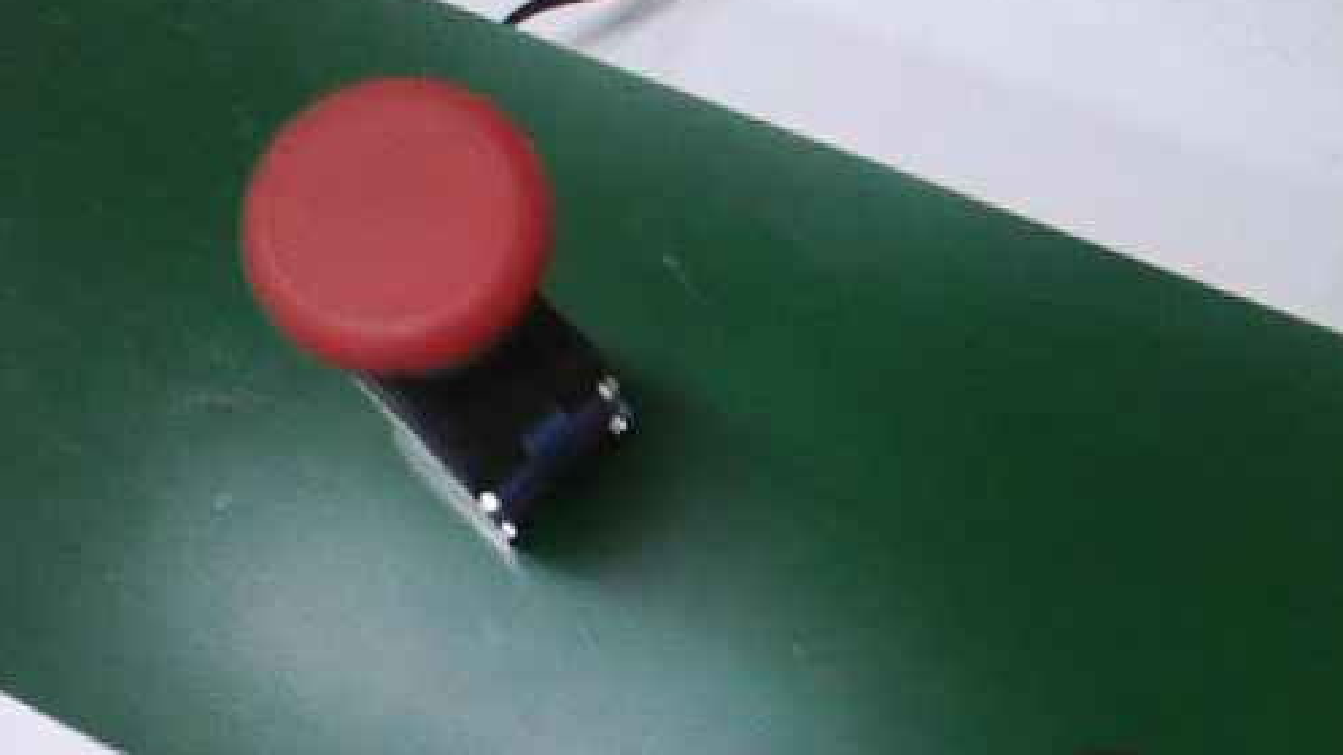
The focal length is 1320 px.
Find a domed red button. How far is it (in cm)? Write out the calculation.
Pixel: (400, 206)
Edge pixels: (244, 227), (548, 227)
Apparent span = 548 - 244 = 304 px
Real span ≈ 3.4 cm
Distance = focal length · real span / apparent span = 1320 · 3.4 / 304 = 14.8 cm
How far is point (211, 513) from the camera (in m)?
0.229
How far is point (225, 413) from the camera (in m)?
0.234
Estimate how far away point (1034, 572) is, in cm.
21.6
